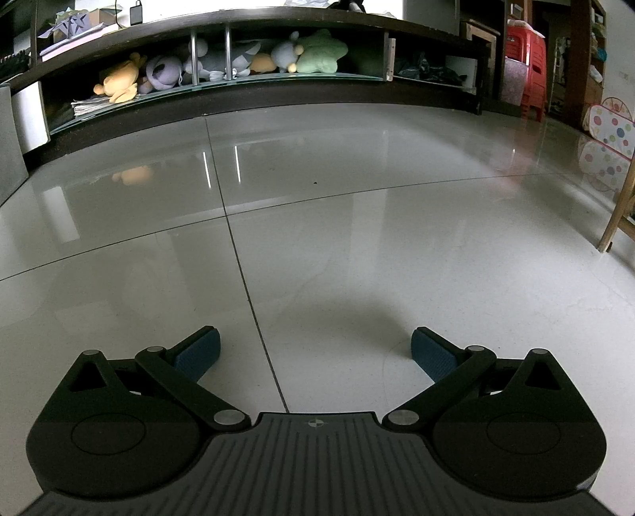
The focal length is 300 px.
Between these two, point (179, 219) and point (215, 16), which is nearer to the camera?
point (179, 219)

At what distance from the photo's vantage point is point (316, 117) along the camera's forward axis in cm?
62.3

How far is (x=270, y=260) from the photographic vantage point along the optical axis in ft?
0.750

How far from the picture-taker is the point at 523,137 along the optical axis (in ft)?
2.251

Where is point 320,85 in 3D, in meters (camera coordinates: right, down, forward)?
(0.012, -0.509, 0.771)

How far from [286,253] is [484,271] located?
16.3 centimetres

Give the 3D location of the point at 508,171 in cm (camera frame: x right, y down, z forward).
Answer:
(33.1, -15.2, 42.4)

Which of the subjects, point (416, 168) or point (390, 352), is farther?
point (416, 168)

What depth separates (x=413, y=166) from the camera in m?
0.396

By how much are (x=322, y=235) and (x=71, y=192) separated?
44.6 cm

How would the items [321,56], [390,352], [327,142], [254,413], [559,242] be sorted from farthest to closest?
[321,56]
[327,142]
[559,242]
[390,352]
[254,413]

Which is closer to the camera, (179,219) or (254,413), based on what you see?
(254,413)

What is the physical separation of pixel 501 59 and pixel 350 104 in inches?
47.05

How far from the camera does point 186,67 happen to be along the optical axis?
66.7cm

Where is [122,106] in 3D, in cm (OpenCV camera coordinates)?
(-51.8, -40.7, 59.6)

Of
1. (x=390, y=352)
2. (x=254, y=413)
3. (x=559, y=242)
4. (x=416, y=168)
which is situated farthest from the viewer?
(x=416, y=168)

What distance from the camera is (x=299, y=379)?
0.148 meters

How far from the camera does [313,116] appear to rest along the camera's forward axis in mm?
632

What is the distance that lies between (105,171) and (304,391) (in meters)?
0.517

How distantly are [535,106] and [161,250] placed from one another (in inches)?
90.51

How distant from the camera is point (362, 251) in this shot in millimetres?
237

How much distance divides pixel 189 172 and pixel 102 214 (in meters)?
0.137

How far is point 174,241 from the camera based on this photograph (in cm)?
25.0
